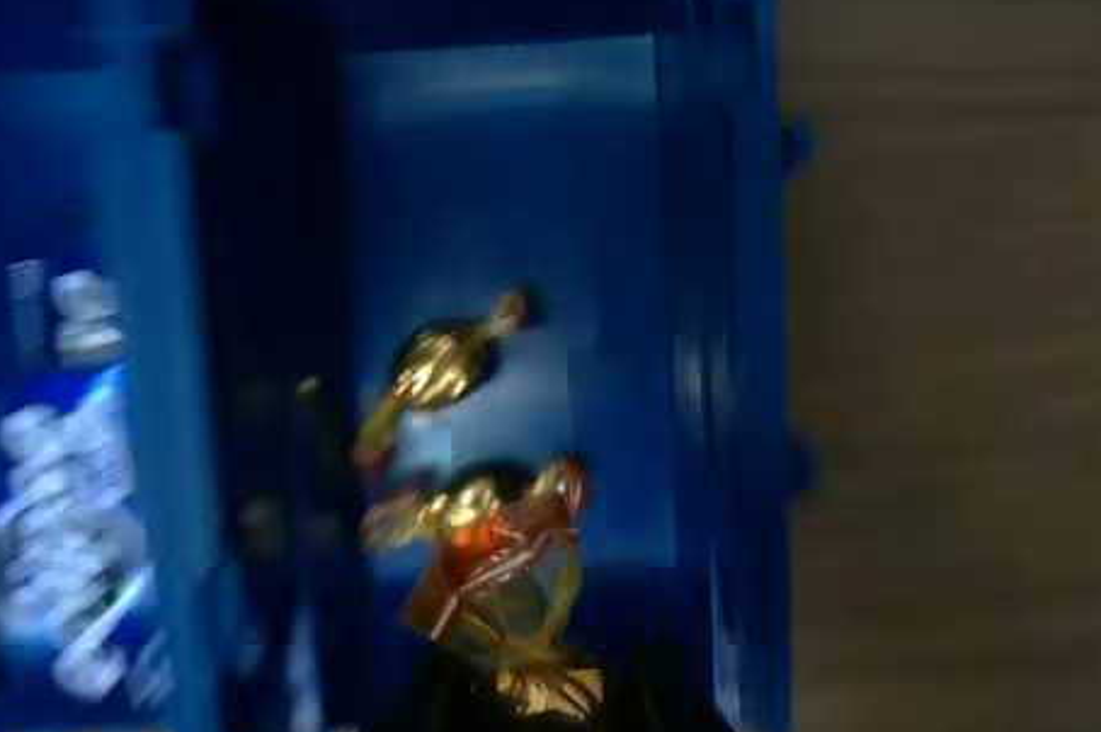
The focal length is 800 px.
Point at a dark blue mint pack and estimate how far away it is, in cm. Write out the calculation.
Pixel: (69, 672)
Opposite edges: (26, 371), (65, 728)
Span in pixels = √((65 - 26)² + (728 - 371)²) = 359 px
Real span ≈ 7.4 cm
Depth = focal length · real span / span in pixels = 800 · 7.4 / 359 = 16.5 cm
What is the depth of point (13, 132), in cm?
19.7
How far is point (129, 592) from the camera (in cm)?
15.6
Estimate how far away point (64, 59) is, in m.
0.19
